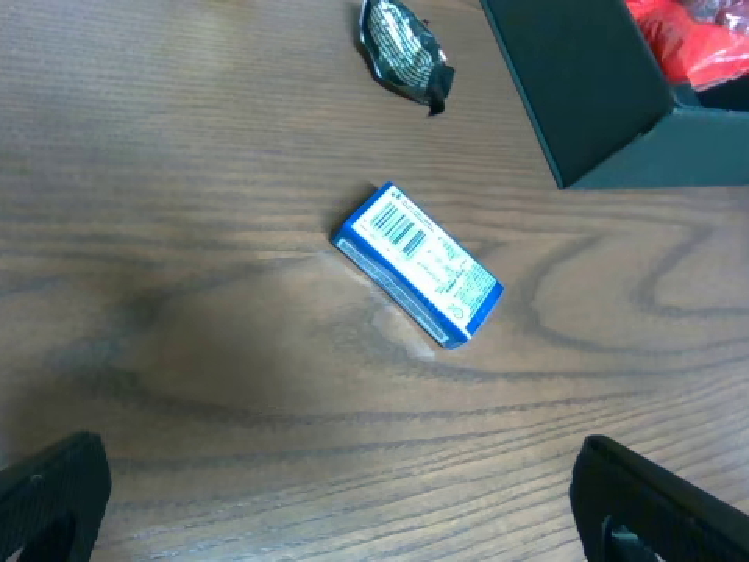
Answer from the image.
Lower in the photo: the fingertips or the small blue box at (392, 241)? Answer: The fingertips.
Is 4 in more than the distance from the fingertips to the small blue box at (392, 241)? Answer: No.
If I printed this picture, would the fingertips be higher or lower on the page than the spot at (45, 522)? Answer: Higher.
